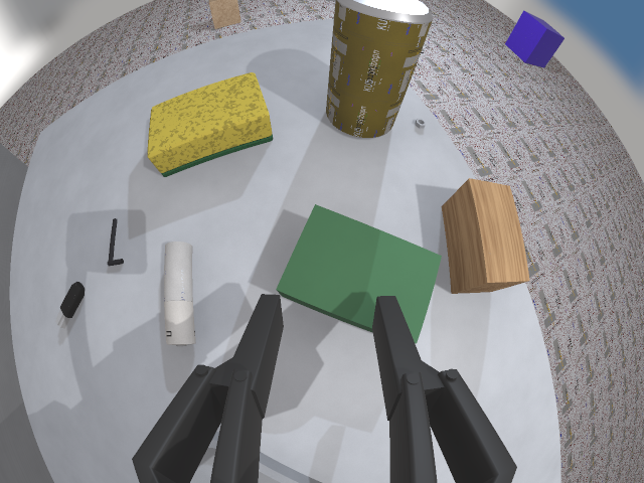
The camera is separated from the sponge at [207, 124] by 7.0 inches.
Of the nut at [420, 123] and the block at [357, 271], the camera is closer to the block.
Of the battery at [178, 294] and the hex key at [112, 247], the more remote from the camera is the hex key.
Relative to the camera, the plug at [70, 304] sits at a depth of 5.7 inches.
